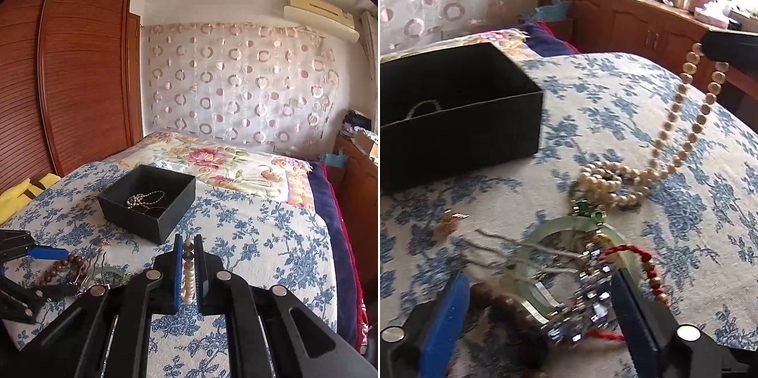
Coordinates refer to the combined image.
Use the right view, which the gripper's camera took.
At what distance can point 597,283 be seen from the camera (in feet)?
0.469

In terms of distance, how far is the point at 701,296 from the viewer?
16.9 cm

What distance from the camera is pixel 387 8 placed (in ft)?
4.612

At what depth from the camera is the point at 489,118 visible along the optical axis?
19.4 centimetres

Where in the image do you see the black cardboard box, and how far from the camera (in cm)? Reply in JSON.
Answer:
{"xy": [448, 125], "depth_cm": 18.0}

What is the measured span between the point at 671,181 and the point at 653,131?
0.244 feet

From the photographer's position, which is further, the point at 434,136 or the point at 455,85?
the point at 455,85

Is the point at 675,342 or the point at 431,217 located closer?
the point at 675,342

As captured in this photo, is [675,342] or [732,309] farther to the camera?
[732,309]

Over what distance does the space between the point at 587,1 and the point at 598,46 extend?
12.24 inches

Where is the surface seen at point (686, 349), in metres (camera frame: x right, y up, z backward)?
(0.032, -0.042, -0.068)

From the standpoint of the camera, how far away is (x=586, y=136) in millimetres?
270

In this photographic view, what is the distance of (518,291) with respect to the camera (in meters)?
0.154

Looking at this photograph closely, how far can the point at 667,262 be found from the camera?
0.606ft

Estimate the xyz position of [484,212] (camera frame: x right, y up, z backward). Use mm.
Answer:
(-56, -15, -194)

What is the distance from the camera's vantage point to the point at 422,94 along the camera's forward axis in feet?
0.870

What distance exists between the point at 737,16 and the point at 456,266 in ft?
5.803

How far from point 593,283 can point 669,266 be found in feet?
0.216
